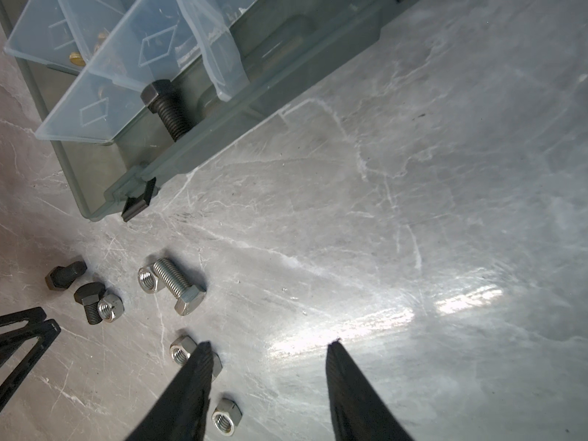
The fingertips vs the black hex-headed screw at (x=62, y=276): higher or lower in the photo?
In the photo, the fingertips appear lower than the black hex-headed screw at (x=62, y=276).
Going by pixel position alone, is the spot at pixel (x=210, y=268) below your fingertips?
No.
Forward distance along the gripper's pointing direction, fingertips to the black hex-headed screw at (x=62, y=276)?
0.154 m in the pointing direction.
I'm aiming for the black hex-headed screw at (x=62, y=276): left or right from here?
The answer is left.
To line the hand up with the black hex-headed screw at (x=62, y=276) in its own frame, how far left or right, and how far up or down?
Go 0.233 m to the left and 0.092 m down.
